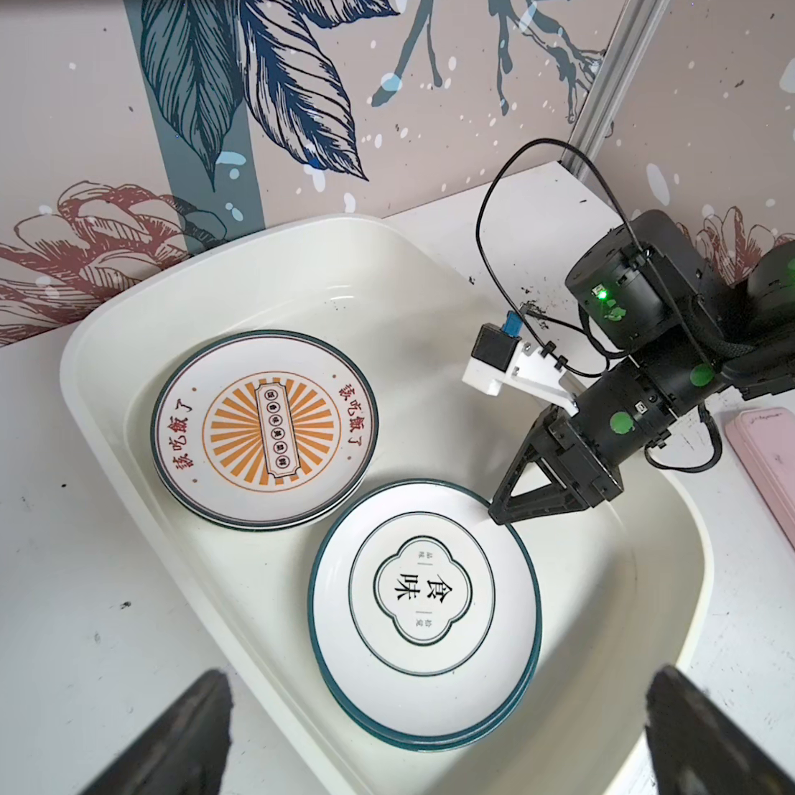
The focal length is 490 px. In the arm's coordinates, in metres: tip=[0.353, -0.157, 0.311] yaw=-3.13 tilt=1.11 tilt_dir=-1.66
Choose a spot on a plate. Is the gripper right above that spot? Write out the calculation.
Plate: at (266, 415)
Spot straight below the gripper: (346, 765)
Offset right in the image ~ -0.096 m
Offset up in the image ~ 0.235 m
Image right, in the arm's axes = (cos(yaw), sin(yaw)) = (cos(-3.13), sin(-3.13)) = (-1.000, -0.012)
Image up, in the arm's axes = (-sin(yaw), cos(yaw)) = (0.012, -1.000)
Move = offset right * image right + offset up * image up = -0.096 * (-1.000, -0.012) + 0.235 * (0.012, -1.000) = (0.099, -0.234) m
New position = tip + move = (0.353, -0.157) + (0.099, -0.234) = (0.452, -0.391) m
Length of the move = sqrt(0.099**2 + (-0.234)**2) = 0.254 m
Lined up (within 0.02 m)? 0.254 >= 0.02, so no
